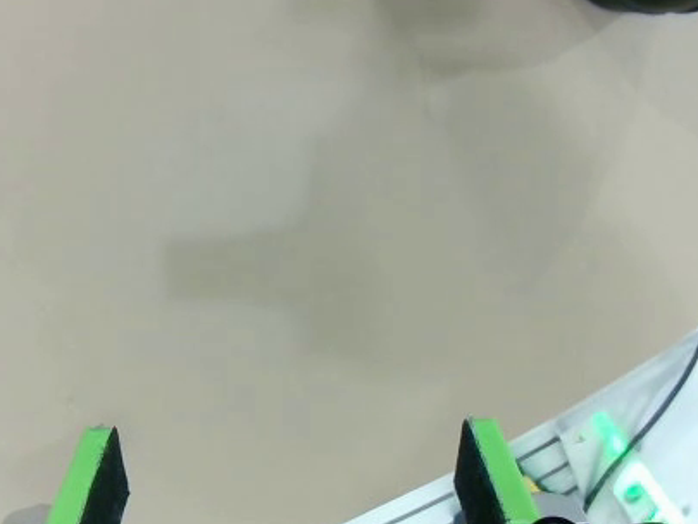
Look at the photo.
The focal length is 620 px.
Looking at this photo, what's the depth of the surface at (493, 486)? Tell me briefly. Answer: It's 4.4 inches away.
How far back from the lens is the surface at (336, 304)? Tell me briefly. Answer: Roughly 11.0 inches.
distance the surface at (435, 138) and the surface at (493, 486)
Tell me briefly. Answer: They're about 7.1 inches apart.
Need to know the nearer one: the surface at (154, 497) or the surface at (226, 66). Tell me briefly. Answer: That's the surface at (226, 66).
